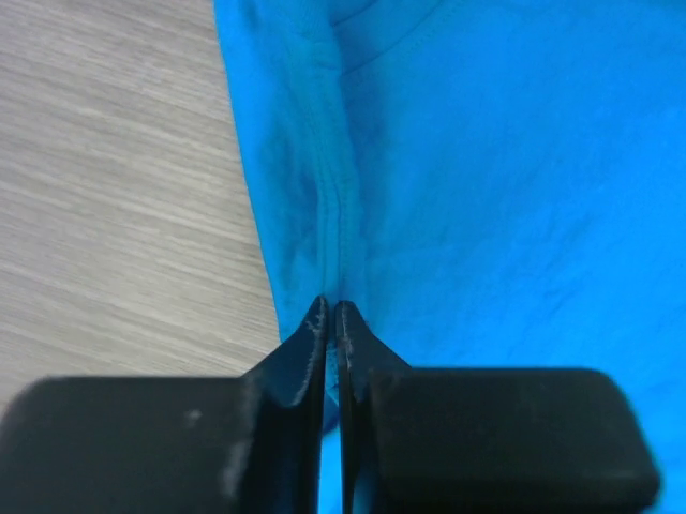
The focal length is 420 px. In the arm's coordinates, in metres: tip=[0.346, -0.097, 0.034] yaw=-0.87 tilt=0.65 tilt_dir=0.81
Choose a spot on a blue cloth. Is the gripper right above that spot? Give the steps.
Blue cloth: pixel (465, 166)
Where the gripper would land: (337, 298)
Gap right in the picture ≈ 0.046 m
Gap up in the picture ≈ 0.050 m
Picture right, in the arm's axes = (cos(yaw), sin(yaw)) = (cos(-0.87), sin(-0.87)) = (0.645, -0.764)
Picture up, in the arm's axes = (-sin(yaw), cos(yaw)) = (0.764, 0.645)
Move = gap right × picture right + gap up × picture up = 0.046 × (0.645, -0.764) + 0.050 × (0.764, 0.645) = (0.068, -0.003) m
Goal = tip + move = (0.346, -0.097) + (0.068, -0.003) = (0.414, -0.100) m
Length of the move = √(0.068² + (-0.003)²) = 0.068 m
Lined up (within 0.02 m)? 0.068 ≥ 0.02, so no
